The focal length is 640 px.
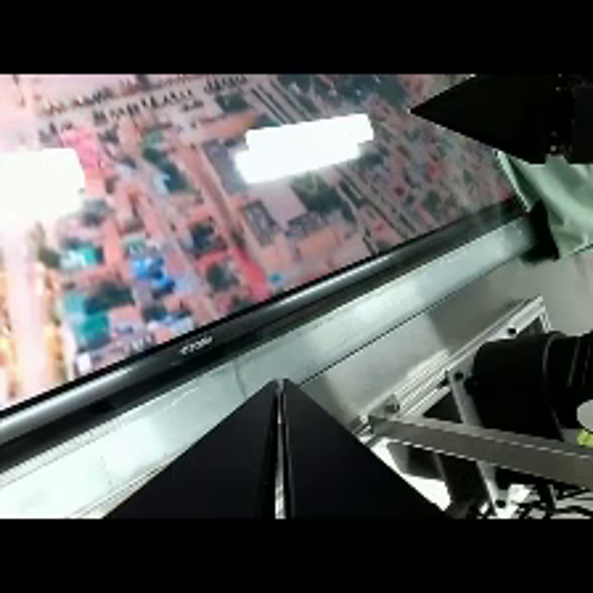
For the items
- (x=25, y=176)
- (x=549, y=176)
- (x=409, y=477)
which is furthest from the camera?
(x=549, y=176)

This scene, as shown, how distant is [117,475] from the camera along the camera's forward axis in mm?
359

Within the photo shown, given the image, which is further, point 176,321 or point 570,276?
point 570,276

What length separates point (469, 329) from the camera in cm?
67.0

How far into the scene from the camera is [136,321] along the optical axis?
397 mm

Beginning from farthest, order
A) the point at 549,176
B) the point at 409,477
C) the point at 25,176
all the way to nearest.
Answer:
the point at 549,176 > the point at 409,477 > the point at 25,176

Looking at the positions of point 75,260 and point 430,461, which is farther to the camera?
point 430,461

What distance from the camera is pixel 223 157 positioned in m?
0.471

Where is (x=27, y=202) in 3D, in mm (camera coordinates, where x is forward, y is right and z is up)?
(358, -140, 59)

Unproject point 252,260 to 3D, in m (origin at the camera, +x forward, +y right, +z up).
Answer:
(0.479, -0.018, 0.035)

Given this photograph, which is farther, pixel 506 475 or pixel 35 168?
pixel 506 475

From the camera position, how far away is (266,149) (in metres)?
0.506

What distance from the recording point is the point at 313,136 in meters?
0.552

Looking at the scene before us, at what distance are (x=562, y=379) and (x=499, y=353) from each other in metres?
0.064

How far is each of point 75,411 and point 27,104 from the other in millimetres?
177

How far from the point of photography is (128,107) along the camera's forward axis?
41.5 cm

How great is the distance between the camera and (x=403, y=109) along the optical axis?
2.175ft

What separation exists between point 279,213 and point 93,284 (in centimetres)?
17.8

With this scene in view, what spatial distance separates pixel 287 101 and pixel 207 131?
0.100 metres

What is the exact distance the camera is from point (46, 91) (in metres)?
0.370

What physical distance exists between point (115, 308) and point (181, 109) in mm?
156

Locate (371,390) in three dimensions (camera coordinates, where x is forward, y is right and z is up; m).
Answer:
(0.535, 0.080, -0.071)

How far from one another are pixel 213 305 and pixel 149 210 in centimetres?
7.8
